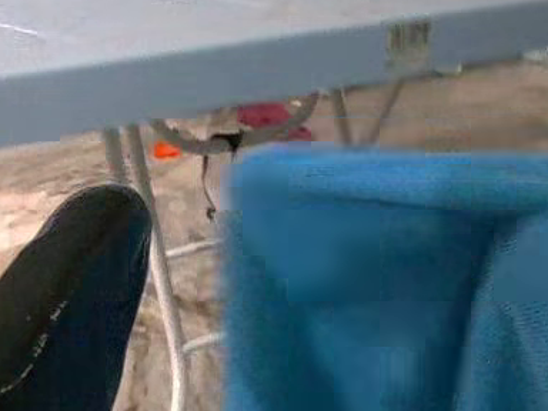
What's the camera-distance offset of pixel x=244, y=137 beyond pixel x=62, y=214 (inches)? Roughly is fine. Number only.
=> 32
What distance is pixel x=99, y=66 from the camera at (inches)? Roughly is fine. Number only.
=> 13
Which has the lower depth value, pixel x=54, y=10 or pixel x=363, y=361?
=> pixel x=363, y=361
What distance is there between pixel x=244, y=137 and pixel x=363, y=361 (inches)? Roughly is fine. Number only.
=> 32
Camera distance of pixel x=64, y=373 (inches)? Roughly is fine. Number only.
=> 3
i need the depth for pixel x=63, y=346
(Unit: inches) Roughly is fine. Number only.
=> 3
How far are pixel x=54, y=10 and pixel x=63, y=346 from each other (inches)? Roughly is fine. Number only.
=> 15
